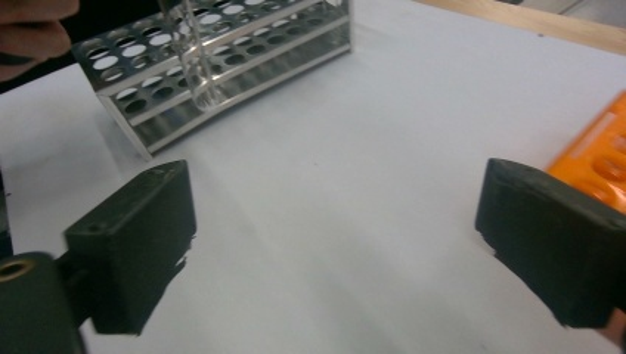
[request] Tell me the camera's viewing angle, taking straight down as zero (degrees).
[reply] 42°.
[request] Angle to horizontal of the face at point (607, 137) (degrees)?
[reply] 1°.
